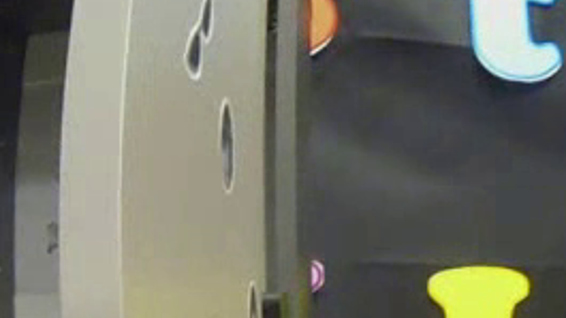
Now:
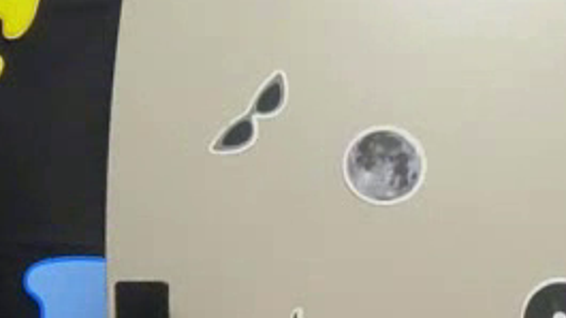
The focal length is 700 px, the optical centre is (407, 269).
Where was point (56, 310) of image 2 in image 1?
out of view
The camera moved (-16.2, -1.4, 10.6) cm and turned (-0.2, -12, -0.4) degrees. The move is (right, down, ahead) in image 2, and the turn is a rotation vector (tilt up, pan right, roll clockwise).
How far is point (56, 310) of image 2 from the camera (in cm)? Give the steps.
Same point in image 1: out of view, so can't triangulate
Depth by eye: about 87.6 cm
